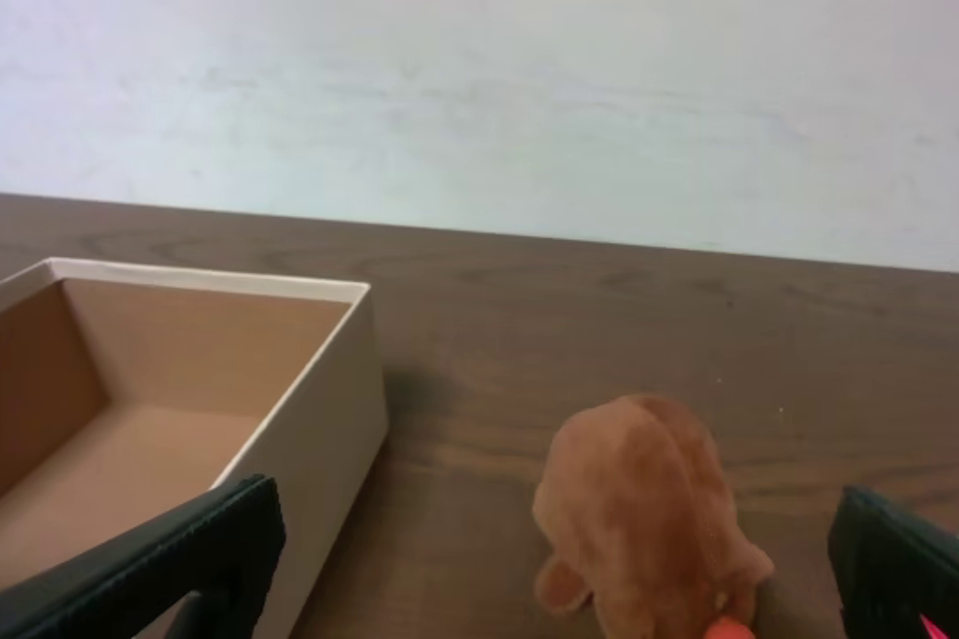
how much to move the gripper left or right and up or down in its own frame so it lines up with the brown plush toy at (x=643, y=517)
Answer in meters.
Shift 0.036 meters to the right and 0.088 meters down.
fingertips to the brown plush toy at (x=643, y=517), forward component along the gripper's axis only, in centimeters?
9.5 centimeters.
